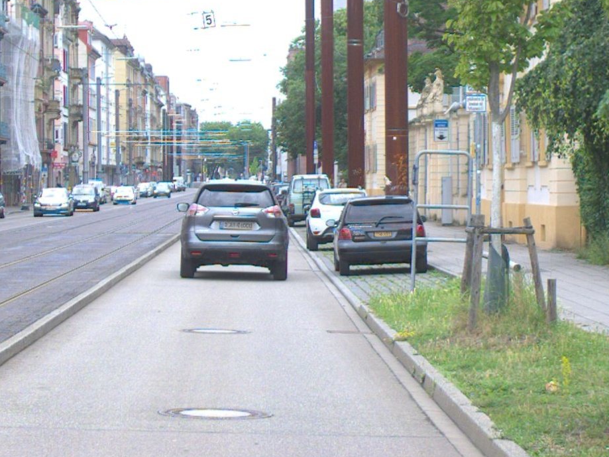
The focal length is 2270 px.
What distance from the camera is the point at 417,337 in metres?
23.0

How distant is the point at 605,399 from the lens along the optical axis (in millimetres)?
16376

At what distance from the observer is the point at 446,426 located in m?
15.4

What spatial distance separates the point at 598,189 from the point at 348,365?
89.8 ft

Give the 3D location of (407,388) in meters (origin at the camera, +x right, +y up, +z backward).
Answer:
(0.83, -1.29, -18.54)

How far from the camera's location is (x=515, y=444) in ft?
44.0

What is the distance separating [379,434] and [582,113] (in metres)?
23.5

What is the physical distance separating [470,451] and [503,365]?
4847 mm

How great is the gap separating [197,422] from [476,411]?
1.91 m

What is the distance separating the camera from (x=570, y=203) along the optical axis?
158 feet

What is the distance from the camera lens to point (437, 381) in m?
18.5

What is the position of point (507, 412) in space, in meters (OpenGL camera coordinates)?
(1.37, -1.24, -15.48)

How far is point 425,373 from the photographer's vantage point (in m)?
20.0

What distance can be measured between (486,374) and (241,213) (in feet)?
61.8

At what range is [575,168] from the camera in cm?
4754

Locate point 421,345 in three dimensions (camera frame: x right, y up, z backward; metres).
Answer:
(1.13, -1.13, -22.15)

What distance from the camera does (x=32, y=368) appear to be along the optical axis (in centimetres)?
1912
